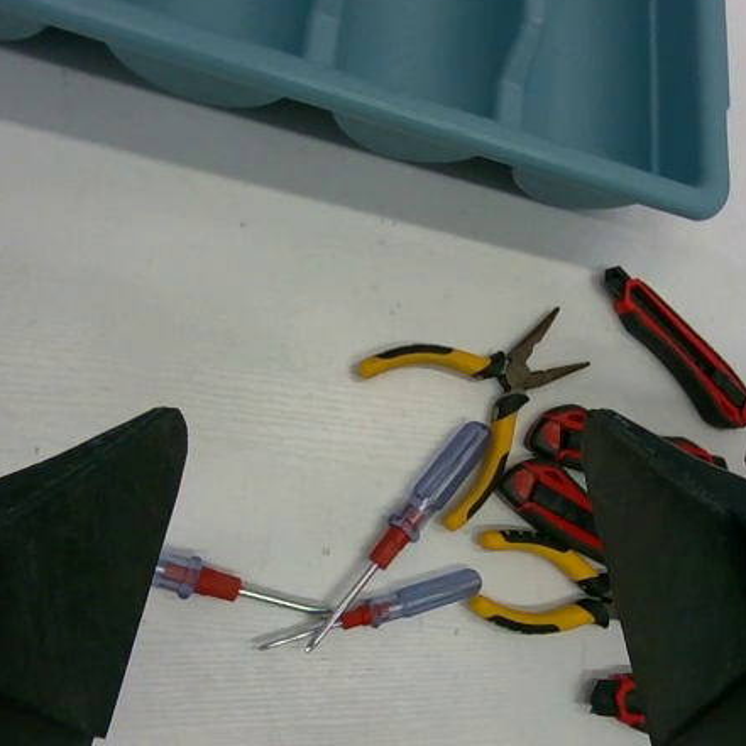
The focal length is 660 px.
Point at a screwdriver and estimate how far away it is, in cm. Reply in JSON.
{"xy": [464, 450], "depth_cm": 38.4}
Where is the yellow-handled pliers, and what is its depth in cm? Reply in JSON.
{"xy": [506, 366], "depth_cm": 41.1}
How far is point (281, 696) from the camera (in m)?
0.33
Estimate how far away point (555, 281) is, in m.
0.45
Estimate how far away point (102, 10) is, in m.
0.28
